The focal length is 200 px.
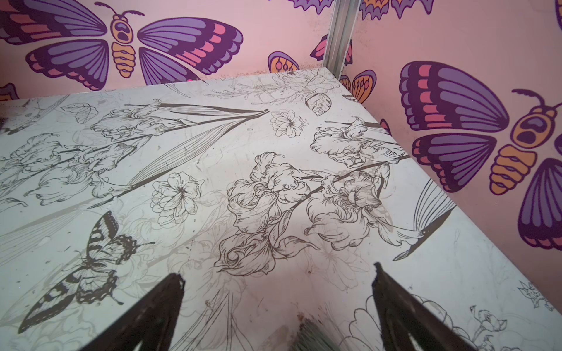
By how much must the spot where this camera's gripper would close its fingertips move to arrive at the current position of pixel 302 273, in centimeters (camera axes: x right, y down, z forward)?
(2.2, 3.2, 7.6)

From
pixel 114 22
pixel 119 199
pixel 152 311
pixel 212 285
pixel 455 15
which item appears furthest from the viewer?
pixel 114 22

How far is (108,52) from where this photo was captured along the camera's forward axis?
0.33m

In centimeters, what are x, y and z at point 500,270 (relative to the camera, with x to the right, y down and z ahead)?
(20.3, 8.4, 17.9)

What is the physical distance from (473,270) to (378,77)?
11.70 inches

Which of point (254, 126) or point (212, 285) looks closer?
point (212, 285)

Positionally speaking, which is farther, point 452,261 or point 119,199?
point 119,199

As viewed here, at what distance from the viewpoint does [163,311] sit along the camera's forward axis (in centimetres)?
8.2

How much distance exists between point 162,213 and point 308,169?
0.546ft

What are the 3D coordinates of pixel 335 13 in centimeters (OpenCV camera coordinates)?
(11.6, -28.8, 38.4)

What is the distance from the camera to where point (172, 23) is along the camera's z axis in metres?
0.33

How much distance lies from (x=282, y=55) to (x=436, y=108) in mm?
293

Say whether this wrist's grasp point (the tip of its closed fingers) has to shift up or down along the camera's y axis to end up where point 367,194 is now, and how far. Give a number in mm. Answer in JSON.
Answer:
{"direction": "up", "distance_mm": 26}

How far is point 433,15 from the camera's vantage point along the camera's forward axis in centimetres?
25.1

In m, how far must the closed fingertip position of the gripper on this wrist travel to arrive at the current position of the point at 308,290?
0.08

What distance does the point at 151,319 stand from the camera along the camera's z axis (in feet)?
0.24

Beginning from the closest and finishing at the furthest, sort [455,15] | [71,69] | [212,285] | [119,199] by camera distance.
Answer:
[212,285] < [119,199] < [455,15] < [71,69]

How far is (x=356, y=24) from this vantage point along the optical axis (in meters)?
0.38

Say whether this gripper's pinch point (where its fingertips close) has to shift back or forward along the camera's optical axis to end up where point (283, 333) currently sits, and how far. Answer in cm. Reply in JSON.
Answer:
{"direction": "forward", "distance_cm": 5.0}

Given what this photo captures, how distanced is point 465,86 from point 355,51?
0.22 m

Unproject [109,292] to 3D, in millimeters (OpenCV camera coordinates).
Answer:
(-132, 90, 157)

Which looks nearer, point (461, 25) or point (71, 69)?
point (461, 25)

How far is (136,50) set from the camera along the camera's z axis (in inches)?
13.36

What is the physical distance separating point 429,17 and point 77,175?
18.41 inches

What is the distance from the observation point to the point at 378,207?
215 millimetres

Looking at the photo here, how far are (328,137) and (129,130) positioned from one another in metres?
0.28

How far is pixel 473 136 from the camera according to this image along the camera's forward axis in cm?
23.4
